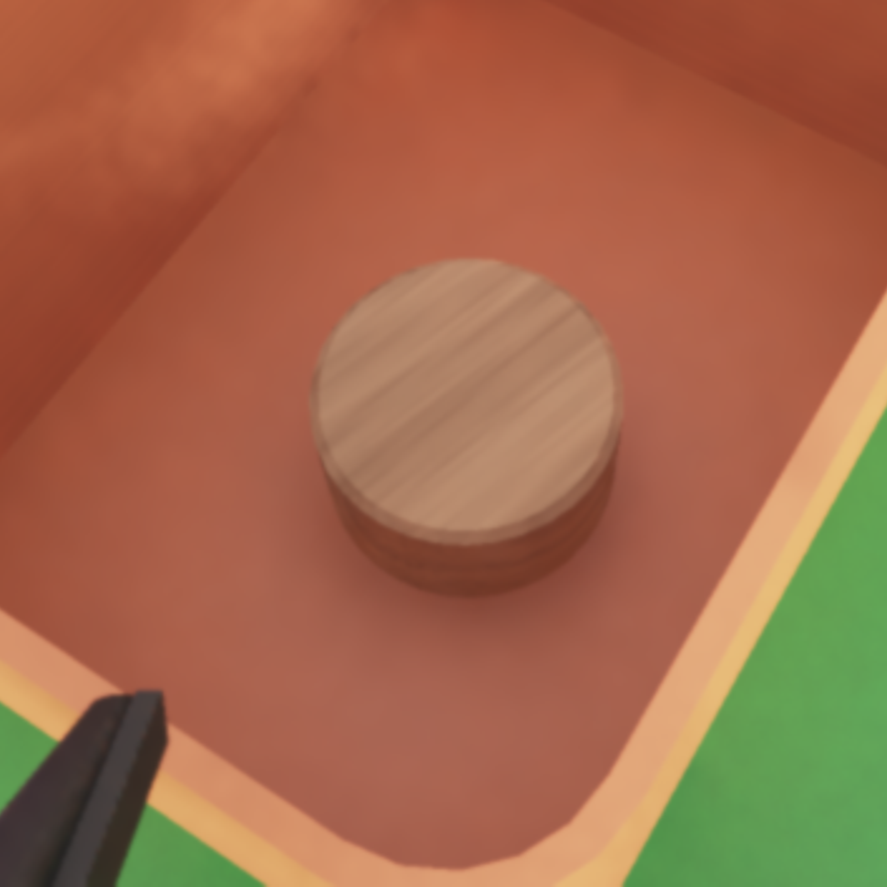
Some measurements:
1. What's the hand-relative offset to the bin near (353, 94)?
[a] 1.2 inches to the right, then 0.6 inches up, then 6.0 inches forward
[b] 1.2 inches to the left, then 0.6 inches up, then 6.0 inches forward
[b] 1.2 inches to the left, then 0.6 inches up, then 6.0 inches forward
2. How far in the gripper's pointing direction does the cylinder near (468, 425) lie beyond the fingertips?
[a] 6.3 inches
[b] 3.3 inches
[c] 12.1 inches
[b] 3.3 inches
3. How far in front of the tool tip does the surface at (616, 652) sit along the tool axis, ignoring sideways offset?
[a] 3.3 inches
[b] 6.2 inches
[a] 3.3 inches
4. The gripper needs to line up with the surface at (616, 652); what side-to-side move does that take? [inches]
0.4 inches to the right
